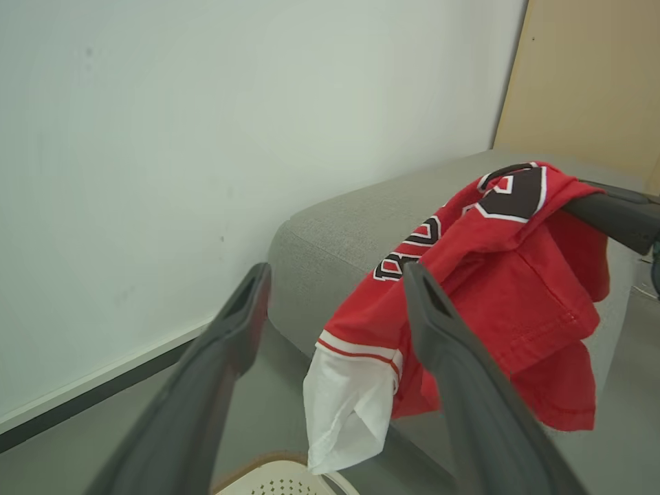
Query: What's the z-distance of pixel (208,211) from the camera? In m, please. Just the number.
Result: 0.651
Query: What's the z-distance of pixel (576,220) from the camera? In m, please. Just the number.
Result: 0.214
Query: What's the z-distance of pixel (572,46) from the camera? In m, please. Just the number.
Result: 1.087
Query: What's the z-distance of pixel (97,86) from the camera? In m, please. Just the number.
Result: 0.464
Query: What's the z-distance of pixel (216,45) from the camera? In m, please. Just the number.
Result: 0.555
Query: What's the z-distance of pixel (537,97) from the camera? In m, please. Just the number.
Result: 1.200
